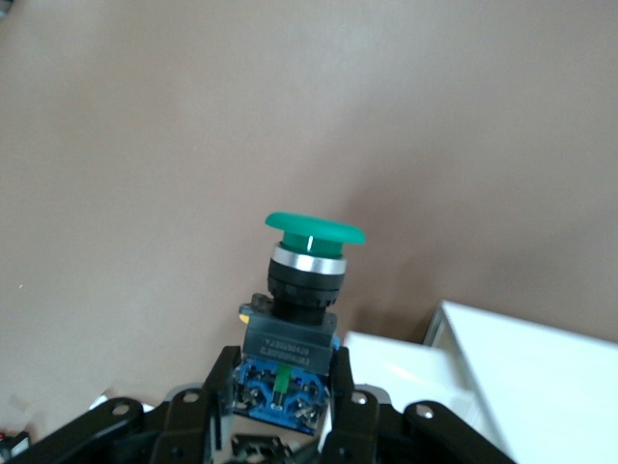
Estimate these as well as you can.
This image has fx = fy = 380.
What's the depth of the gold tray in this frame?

I'd need a view that shows the gold tray, and this one doesn't.

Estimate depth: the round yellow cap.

I don't see the round yellow cap anywhere in the frame.

